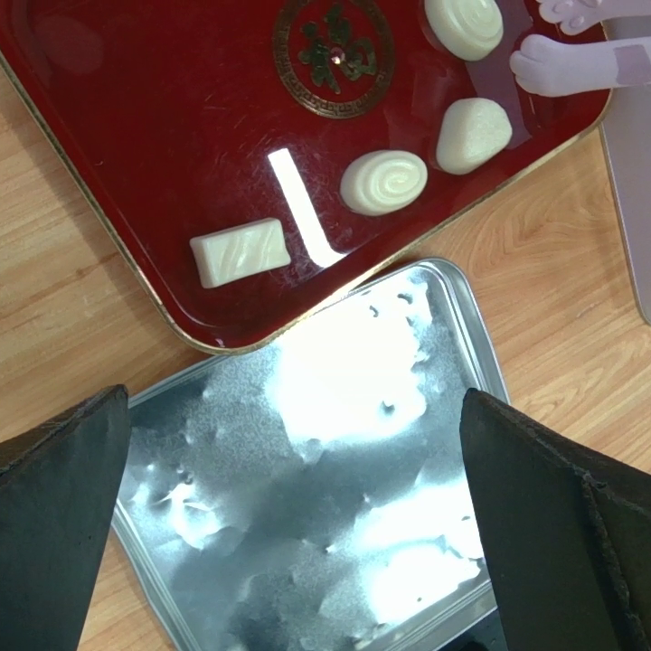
depth from camera for the gold emblem
Use centimetres. -> 24.4cm
Robot, is the red tray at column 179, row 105 under 20cm from your finger tips? Return a boolean. -> True
The gold emblem — left of the gripper or not? Return a boolean. -> False
